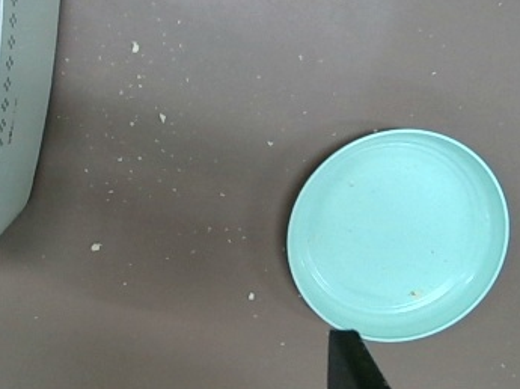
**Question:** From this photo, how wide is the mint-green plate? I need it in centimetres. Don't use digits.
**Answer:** twenty centimetres

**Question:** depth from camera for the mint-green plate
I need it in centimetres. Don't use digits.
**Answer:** fifty-three centimetres

